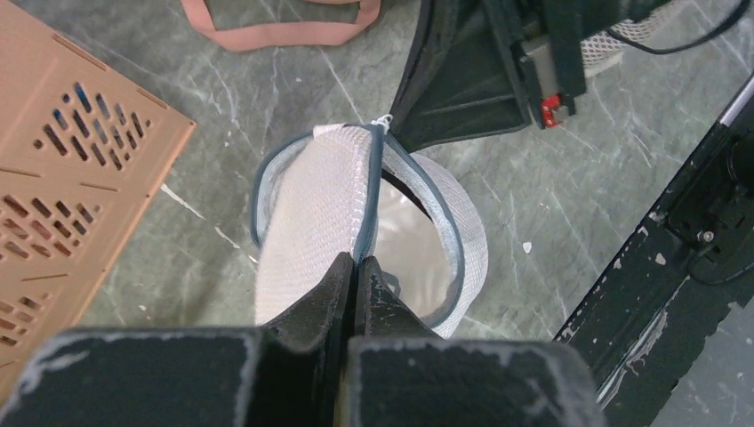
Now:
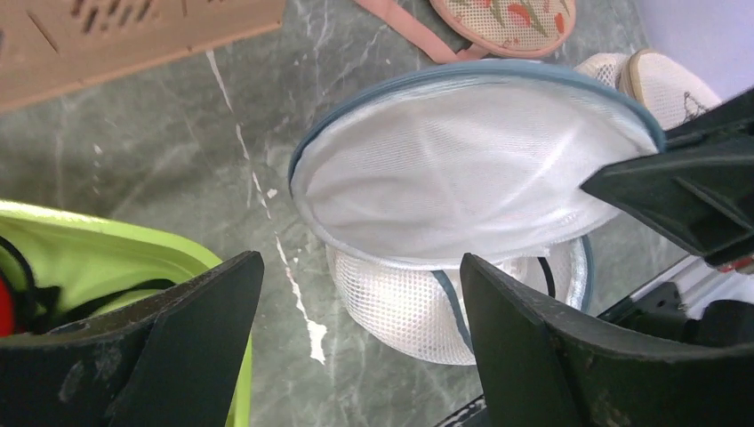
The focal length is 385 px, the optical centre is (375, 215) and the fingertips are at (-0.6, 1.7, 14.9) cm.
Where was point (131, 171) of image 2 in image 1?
[170, 309]
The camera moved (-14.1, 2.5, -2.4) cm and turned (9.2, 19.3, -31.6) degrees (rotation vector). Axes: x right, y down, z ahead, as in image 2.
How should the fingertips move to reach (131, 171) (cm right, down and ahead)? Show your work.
Same point in image 1: (170, 309)
Lens distortion: small
With the camera's turn undone = (170, 309) rotated by (-9.2, -19.3, 31.6) degrees = (-99, 204)
Disparity in x = -99 − 131 = -230 px
Pixels from centre = -99 − 375 = -474 px
Depth = (focal length × move right − pixels from centre × move ahead) / disparity = (385 × (-14.1) − (-474) × (-2.4)) / (-230) = (-5428.5 − 1137.6) / (-230) = -6566.1 / (-230) = 28.5 cm
Right of the camera ≈ -18.3 cm
Down from the camera ≈ -3.4 cm
From the fingertips = (right, down, depth) − fingertips = (-18.3, -3.4, 28.5) − (-0.6, 1.7, 14.9) = (-17.7, -5.1, 13.6) cm
Would closing now pinch that exact spot? no
